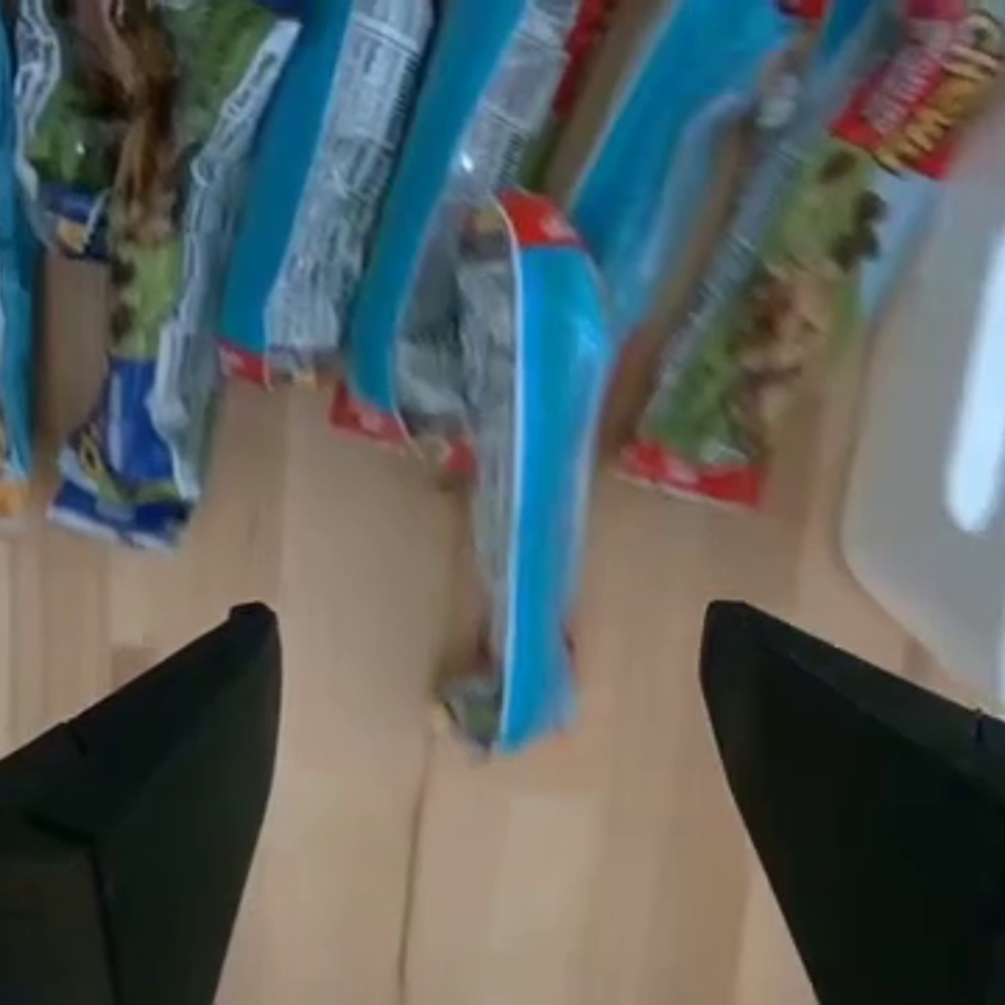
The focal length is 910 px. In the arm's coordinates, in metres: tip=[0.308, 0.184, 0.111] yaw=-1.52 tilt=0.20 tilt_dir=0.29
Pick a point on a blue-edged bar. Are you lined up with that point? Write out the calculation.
Blue-edged bar: at (523, 478)
Going straight down, the gripper lands at: (500, 522)
Gap right in the image ≈ 0.005 m
Gap up in the image ≈ 0.010 m
Image right, in the arm's axes = (cos(yaw), sin(yaw)) = (cos(-1.52), sin(-1.52)) = (0.051, -0.999)
Image up, in the arm's axes = (-sin(yaw), cos(yaw)) = (0.999, 0.051)
Move = gap right × image right + gap up × image up = 0.005 × (0.051, -0.999) + 0.010 × (0.999, 0.051) = (0.010, -0.004) m
New position = tip + move = (0.308, 0.184) + (0.010, -0.004) = (0.318, 0.180) m
Distance to move = √(0.010² + (-0.004)²) = 0.011 m
Lined up (within 0.02 m)? 0.011 < 0.02, so yes
